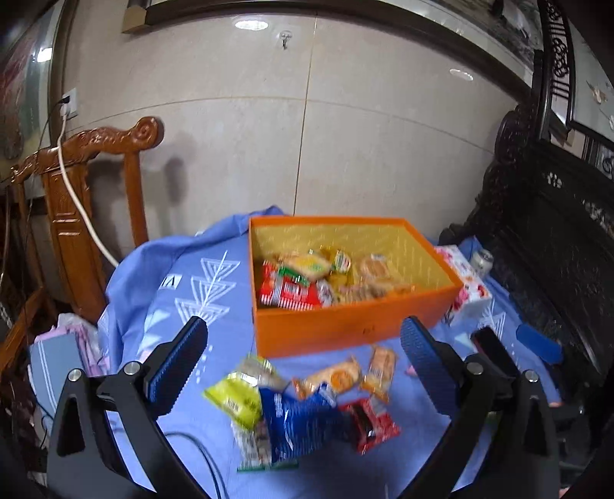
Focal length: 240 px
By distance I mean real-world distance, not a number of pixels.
[INFO] dist the spot at pixel (x=159, y=395) to the spot at pixel (x=359, y=170): 529 millimetres
[INFO] camera-to-spot at pixel (x=291, y=388) distance: 289 millimetres
[INFO] the spot at pixel (x=359, y=170) camera depth: 499 millimetres
[INFO] camera range to the spot at pixel (x=159, y=395): 61 millimetres
[INFO] camera-to-spot at pixel (x=230, y=123) distance: 422 millimetres
[INFO] sensor-to-spot at pixel (x=434, y=152) distance: 467 millimetres
